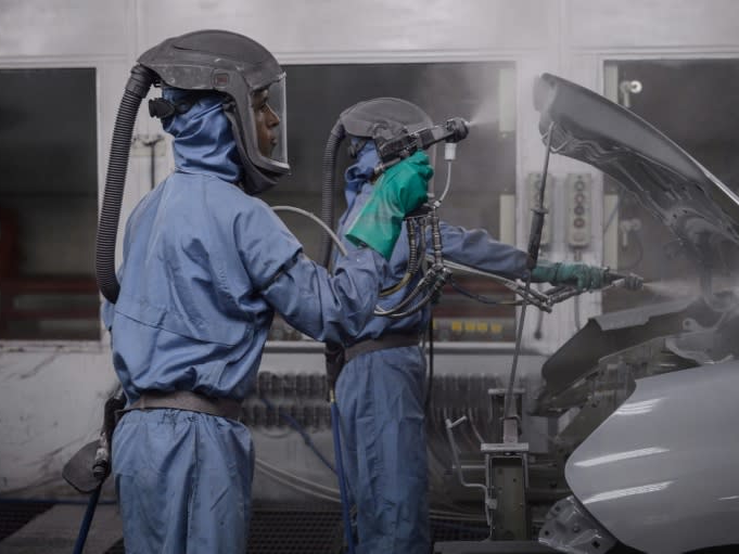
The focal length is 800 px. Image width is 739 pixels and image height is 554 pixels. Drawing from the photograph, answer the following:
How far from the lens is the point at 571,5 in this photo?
4380mm

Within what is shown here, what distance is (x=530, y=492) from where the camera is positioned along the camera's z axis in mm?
3553

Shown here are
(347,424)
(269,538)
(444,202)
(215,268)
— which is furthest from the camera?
(444,202)

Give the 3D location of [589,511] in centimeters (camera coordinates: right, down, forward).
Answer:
(52, 55, 189)

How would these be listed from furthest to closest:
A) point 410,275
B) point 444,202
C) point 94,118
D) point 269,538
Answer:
point 94,118, point 444,202, point 269,538, point 410,275

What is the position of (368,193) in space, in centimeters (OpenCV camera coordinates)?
(0, -36, 342)

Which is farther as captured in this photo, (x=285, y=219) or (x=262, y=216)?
(x=285, y=219)

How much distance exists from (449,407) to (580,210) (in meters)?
1.31

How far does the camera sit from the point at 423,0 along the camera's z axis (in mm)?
4472

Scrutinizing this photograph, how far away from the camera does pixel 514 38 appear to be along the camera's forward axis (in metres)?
4.43

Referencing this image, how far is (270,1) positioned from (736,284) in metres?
3.02

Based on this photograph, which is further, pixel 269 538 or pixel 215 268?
pixel 269 538

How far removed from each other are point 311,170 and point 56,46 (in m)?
1.99

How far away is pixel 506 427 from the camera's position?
97.9 inches

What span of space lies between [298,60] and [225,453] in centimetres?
304

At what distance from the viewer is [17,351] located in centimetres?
477

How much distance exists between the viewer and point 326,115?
18.7ft

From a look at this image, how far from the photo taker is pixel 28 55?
467 centimetres

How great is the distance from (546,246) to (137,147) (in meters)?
2.40

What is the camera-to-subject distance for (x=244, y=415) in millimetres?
4677

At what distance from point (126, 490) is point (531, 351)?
2.94 m

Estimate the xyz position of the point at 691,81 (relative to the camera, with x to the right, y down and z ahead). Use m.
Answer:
(2.40, -1.46, 5.96)

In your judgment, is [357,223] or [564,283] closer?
[357,223]
